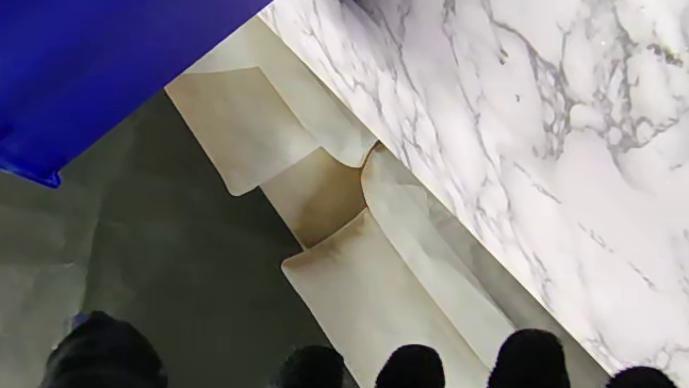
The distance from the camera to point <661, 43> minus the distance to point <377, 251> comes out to -566 millimeters.
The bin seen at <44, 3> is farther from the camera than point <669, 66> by 62 millimeters.
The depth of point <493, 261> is 705 millimeters.
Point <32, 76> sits 298 millimeters from the camera.
